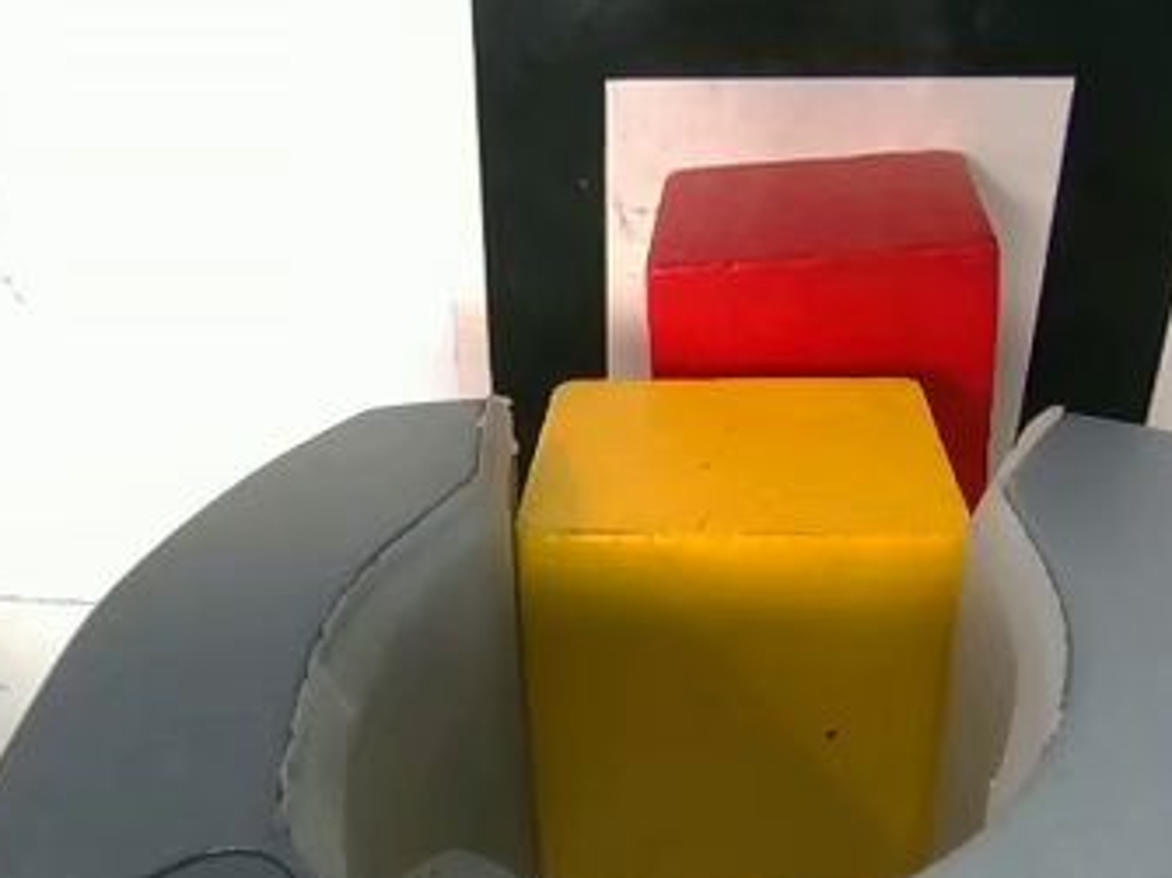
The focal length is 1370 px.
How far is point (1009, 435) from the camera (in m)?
0.203
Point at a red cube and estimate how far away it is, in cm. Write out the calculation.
Location: (827, 271)
Edge pixels: (645, 323), (998, 323)
Span in the image = 998 - 645 = 353 px
True span ≈ 4.0 cm
Depth = focal length × true span / span in the image = 1370 × 4.0 / 353 = 15.5 cm
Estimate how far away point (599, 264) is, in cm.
20.0
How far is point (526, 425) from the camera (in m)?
0.215
